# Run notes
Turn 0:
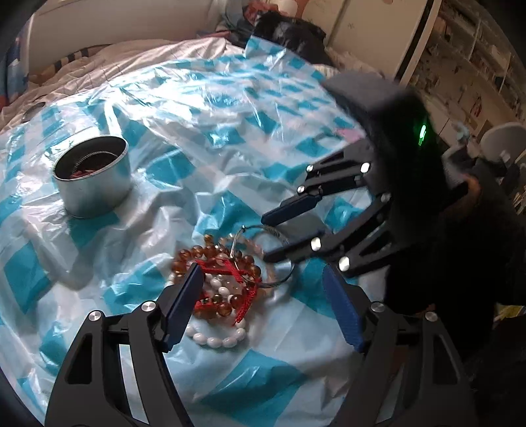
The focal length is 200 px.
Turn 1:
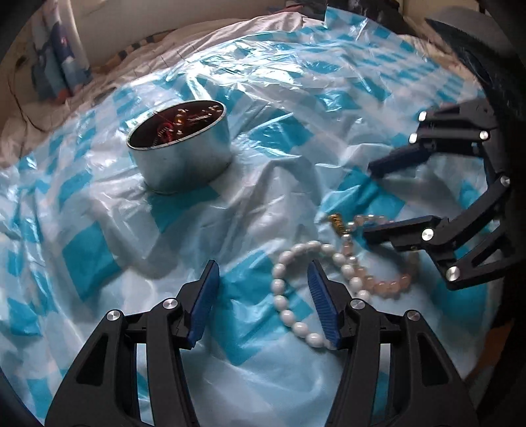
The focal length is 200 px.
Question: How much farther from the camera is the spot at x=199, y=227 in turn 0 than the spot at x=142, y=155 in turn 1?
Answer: 5.8 cm

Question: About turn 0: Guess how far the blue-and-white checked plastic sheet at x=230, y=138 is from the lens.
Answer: 27.7 cm

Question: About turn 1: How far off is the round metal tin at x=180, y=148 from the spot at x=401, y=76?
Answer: 49.9 cm

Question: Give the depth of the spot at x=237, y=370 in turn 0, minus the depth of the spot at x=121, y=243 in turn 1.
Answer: -3.5 cm

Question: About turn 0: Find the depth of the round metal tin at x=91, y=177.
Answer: 13.5 cm

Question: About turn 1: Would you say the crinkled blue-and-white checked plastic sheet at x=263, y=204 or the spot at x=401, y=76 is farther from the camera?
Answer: The spot at x=401, y=76

